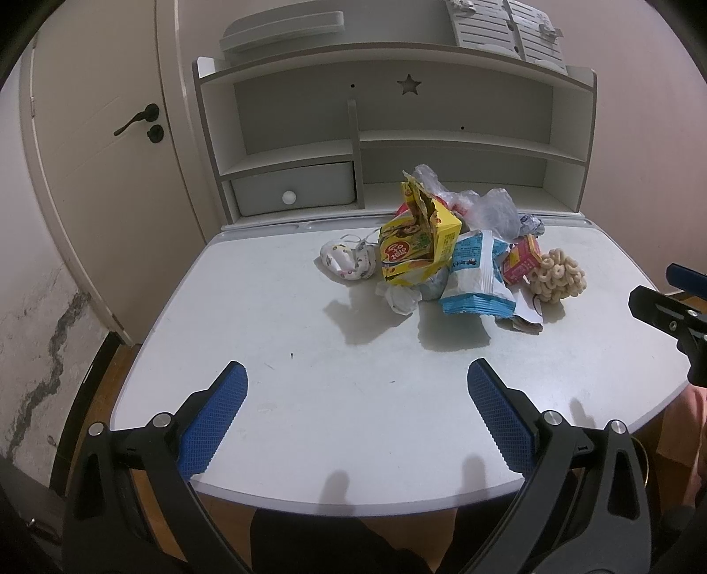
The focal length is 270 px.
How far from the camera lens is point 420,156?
21.34 inches

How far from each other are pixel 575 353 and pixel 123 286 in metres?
1.342

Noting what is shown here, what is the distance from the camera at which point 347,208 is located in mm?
478

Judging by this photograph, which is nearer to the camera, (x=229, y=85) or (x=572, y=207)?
(x=229, y=85)

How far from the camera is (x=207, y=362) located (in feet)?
0.793

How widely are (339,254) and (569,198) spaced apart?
0.557m

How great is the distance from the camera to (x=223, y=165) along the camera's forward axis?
0.431 m

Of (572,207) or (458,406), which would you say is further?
(572,207)

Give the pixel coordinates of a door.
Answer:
[111, 133]

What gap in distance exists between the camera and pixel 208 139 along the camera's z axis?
0.378 metres

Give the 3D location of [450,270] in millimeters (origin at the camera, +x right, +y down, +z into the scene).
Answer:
(95, -17, 256)

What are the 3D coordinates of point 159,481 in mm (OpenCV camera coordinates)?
(-45, 45, 39)

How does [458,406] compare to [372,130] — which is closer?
[458,406]

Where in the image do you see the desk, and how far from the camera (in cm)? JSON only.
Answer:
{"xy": [309, 397], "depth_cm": 21.1}

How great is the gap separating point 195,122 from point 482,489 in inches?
31.55

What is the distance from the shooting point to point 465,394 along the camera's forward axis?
0.199 meters

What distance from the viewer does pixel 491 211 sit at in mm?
311

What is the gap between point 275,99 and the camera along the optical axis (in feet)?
1.490

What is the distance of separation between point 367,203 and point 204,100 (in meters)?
0.362
